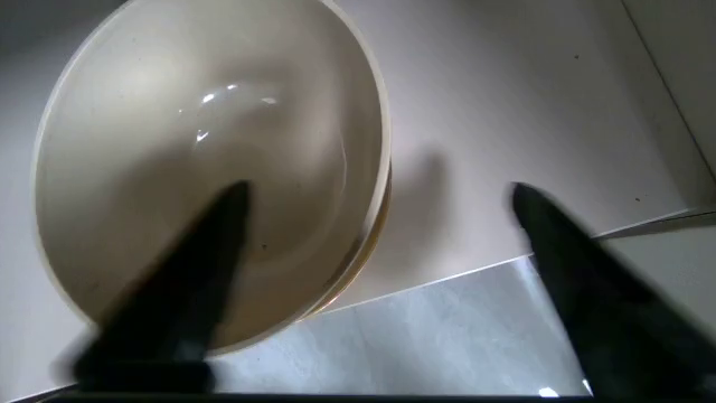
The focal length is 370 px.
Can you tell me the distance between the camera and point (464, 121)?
0.626 ft

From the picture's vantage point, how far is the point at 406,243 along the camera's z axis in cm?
18.6

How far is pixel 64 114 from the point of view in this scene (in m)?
0.144

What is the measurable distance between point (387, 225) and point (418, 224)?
16mm

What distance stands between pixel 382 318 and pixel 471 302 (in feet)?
0.142

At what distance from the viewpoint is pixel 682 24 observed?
0.477 ft

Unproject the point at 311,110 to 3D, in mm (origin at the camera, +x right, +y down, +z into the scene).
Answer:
(-20, -38, 158)

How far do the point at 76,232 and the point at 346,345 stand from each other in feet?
0.421

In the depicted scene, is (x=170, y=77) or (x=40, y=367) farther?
(x=40, y=367)

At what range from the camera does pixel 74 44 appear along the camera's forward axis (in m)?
0.258

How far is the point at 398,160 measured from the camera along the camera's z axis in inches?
7.69

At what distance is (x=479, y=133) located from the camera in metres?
0.188

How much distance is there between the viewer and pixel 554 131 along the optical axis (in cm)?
17.9

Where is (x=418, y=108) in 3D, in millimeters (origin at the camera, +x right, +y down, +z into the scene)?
(32, -49, 198)

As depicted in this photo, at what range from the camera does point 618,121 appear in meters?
0.173

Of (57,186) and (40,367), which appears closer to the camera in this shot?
(57,186)

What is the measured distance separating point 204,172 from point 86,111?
51 millimetres

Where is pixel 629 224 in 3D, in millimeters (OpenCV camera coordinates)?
(120, 11, 163)

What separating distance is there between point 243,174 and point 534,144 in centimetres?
14.1

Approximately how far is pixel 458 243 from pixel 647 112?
0.344 feet
